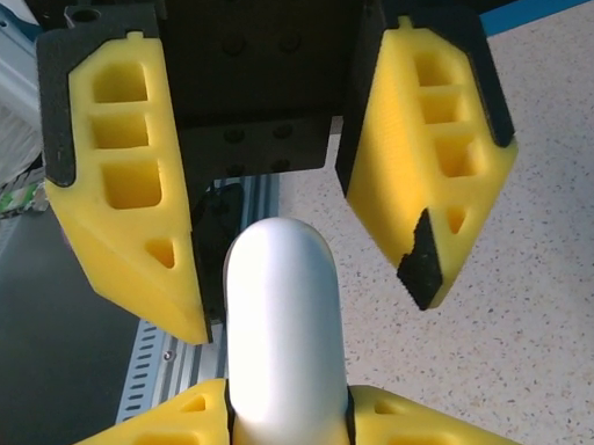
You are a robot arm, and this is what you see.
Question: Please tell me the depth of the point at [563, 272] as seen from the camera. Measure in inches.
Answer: ~14.2 in

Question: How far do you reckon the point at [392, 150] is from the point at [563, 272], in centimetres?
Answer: ~32.1 cm

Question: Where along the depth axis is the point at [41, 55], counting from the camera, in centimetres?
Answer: ~9.7 cm

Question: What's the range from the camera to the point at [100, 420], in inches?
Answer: ~17.6 in

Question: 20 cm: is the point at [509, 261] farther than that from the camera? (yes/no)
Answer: yes

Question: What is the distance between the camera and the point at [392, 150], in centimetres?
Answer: ~10.8 cm

